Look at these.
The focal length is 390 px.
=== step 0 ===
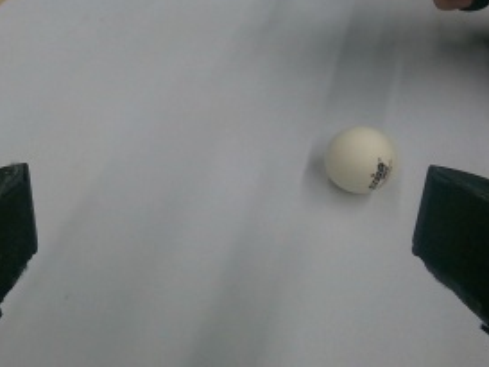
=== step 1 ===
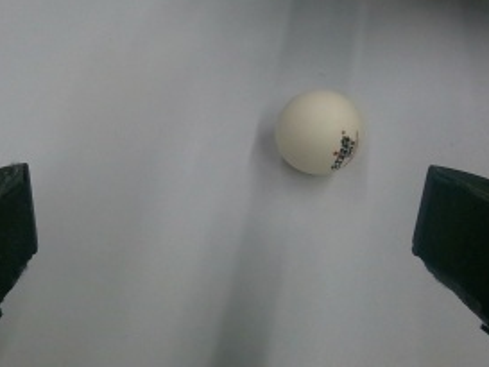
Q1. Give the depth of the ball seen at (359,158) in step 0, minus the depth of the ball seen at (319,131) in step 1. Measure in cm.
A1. 4.9 cm

